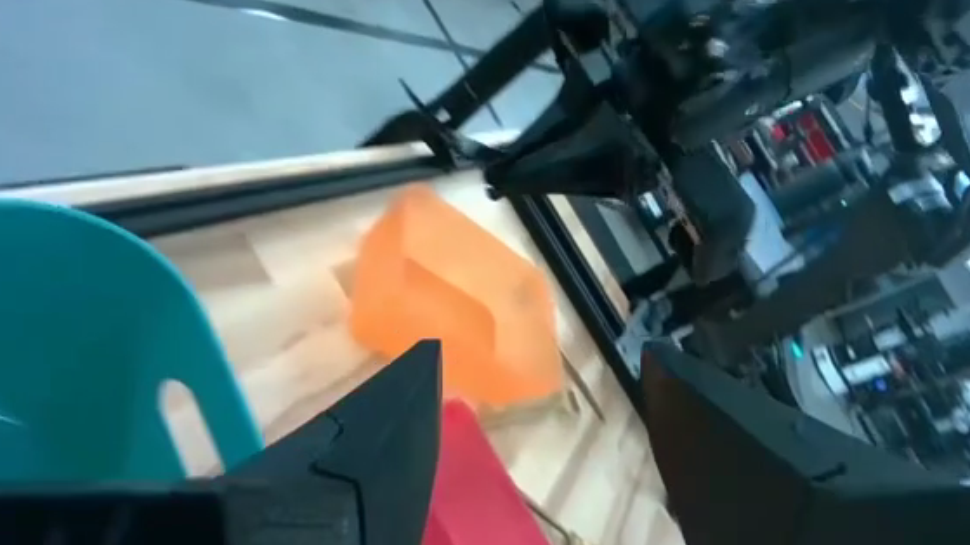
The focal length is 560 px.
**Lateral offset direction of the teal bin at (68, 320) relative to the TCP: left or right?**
Left.

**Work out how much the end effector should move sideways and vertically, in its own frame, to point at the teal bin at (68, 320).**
Left: 16.8 centimeters / down: 3.4 centimeters.

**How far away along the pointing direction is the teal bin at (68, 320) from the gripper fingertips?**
9.0 centimeters.

